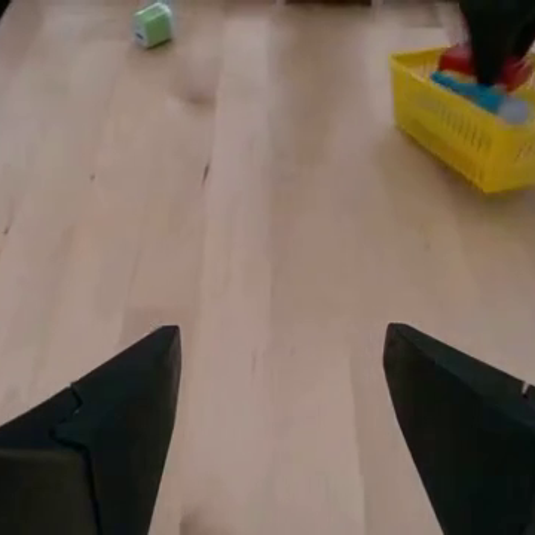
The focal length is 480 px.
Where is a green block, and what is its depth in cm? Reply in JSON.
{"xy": [150, 36], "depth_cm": 46.5}
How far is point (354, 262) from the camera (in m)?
0.337
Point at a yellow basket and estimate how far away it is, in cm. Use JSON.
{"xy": [510, 156], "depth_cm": 32.1}
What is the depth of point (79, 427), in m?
0.062
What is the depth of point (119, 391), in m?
0.072
